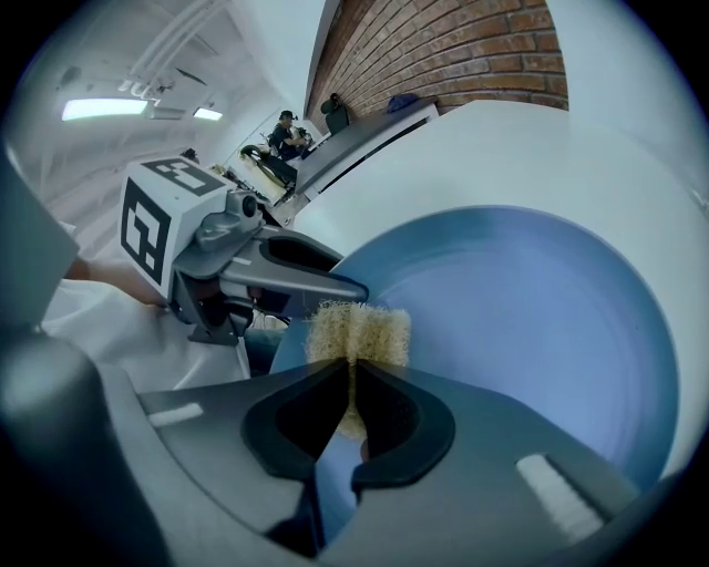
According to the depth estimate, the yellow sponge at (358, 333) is 4.5 inches from the camera.
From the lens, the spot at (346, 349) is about 4.5 inches away.
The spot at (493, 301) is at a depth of 3.5 inches.
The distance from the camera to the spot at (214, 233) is 3.5 inches.
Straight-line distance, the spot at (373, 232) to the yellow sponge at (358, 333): 5.2 inches.
